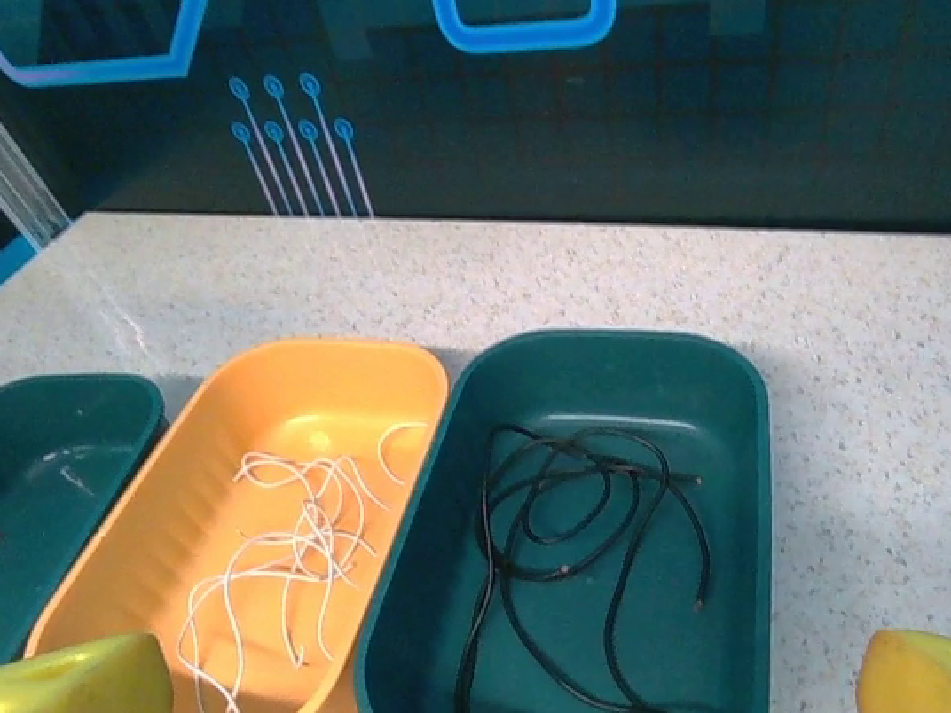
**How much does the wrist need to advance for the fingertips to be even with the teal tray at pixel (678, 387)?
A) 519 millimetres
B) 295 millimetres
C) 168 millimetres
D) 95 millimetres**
B) 295 millimetres

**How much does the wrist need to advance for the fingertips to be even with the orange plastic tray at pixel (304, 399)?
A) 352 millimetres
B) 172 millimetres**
A) 352 millimetres

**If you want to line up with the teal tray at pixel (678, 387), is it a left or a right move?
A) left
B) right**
B) right

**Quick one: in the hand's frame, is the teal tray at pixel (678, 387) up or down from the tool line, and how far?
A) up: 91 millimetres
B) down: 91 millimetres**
B) down: 91 millimetres

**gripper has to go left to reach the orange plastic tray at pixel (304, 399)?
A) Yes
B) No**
A) Yes

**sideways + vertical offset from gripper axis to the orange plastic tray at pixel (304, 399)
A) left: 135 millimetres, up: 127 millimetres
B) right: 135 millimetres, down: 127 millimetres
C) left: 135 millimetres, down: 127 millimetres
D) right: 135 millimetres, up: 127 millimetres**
C) left: 135 millimetres, down: 127 millimetres

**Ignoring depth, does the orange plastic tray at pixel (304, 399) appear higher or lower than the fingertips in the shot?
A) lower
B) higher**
B) higher

